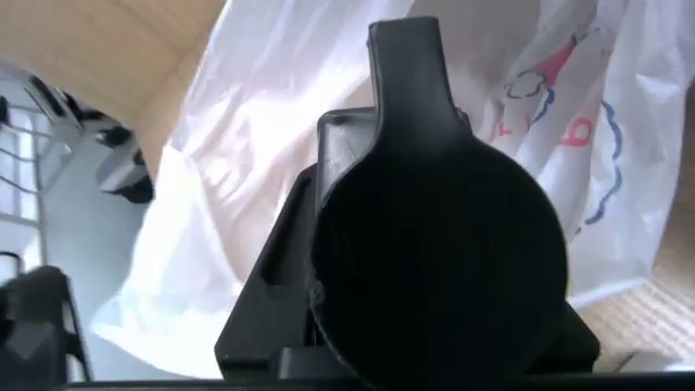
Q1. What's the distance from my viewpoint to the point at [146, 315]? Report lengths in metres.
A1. 0.194 m

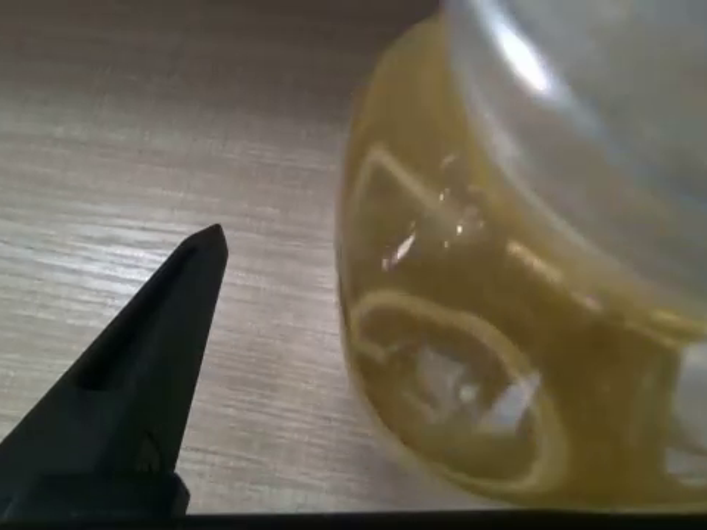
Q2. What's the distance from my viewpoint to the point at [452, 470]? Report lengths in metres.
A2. 0.155 m

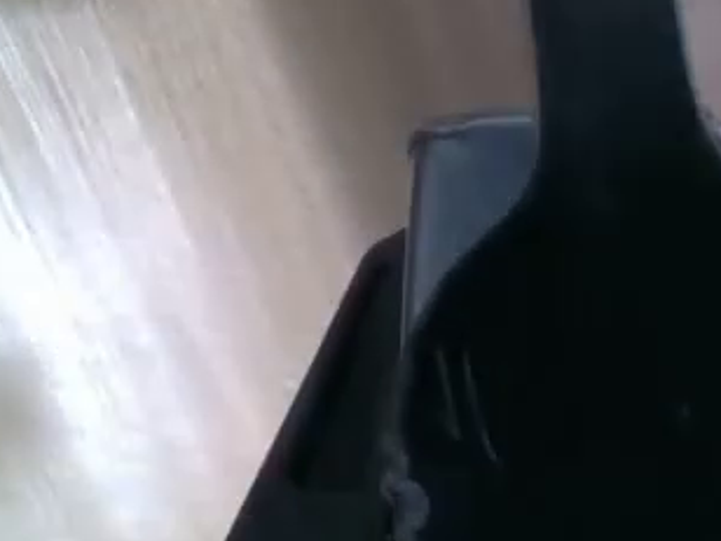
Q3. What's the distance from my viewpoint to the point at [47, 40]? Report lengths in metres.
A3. 0.271 m

